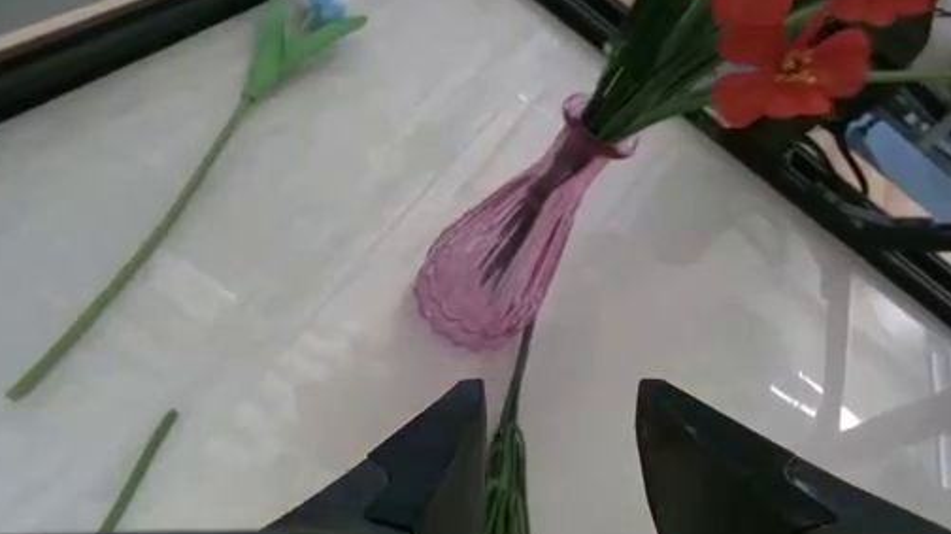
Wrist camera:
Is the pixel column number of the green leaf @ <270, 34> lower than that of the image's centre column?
yes
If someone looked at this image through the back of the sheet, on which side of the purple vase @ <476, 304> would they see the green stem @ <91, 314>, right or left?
right
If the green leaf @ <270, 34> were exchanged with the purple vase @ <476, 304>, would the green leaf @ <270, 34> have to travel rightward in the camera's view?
yes
